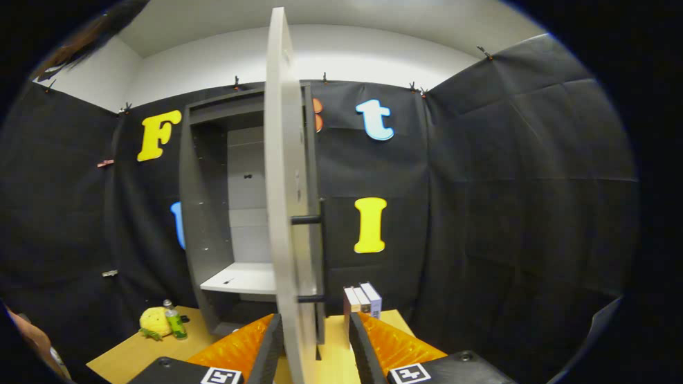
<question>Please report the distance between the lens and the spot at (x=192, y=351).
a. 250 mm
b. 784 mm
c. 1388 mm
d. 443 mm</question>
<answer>d.</answer>
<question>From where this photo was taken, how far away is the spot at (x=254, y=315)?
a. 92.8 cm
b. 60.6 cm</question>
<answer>b.</answer>
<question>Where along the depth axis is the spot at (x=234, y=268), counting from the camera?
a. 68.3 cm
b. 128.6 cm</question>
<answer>a.</answer>
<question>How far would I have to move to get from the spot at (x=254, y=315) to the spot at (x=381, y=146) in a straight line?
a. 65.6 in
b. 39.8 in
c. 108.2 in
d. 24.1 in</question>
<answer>b.</answer>
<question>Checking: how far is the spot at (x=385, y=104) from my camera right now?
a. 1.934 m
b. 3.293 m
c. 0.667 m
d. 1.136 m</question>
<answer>d.</answer>
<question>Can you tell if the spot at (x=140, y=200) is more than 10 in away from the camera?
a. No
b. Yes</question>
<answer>b.</answer>
